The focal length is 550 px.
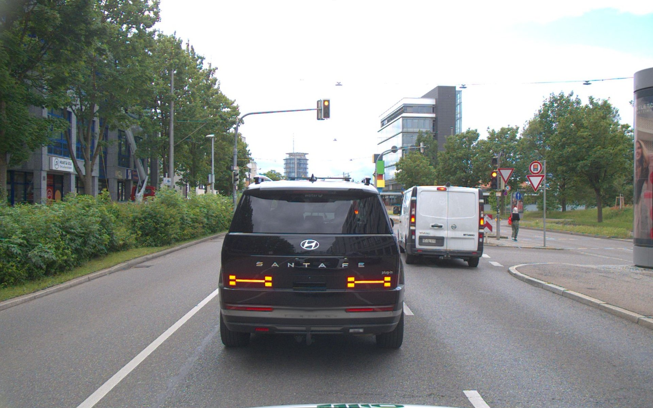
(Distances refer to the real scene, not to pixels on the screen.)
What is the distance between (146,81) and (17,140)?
34.1 ft

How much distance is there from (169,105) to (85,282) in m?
32.1

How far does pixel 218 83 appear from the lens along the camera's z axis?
166 feet

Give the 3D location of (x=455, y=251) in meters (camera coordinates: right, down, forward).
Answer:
(2.98, 1.17, 13.24)

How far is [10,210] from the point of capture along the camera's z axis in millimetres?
9970

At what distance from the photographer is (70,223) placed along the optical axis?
11.9 meters

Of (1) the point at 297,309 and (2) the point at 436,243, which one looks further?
(2) the point at 436,243

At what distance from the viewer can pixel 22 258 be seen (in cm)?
996

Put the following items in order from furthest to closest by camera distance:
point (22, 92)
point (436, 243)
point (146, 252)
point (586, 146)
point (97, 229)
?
point (586, 146), point (22, 92), point (146, 252), point (436, 243), point (97, 229)

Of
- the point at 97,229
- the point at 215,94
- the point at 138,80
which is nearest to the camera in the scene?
the point at 97,229

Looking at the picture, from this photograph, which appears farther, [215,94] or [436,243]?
[215,94]

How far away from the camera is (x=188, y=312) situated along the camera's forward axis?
303 inches

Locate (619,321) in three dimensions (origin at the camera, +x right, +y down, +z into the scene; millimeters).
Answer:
(3853, 1546, 7356)

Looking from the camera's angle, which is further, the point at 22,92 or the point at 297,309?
the point at 22,92

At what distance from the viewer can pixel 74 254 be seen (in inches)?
476

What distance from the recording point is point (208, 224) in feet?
77.1

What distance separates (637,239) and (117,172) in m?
37.4

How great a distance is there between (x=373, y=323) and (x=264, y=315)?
0.97 meters

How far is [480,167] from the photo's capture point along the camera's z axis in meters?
59.8

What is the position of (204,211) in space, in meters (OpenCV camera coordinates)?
(-5.10, 0.43, 22.03)

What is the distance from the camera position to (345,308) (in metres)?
4.77

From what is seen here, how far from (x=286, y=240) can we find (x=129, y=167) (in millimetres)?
43997

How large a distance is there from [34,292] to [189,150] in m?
41.2
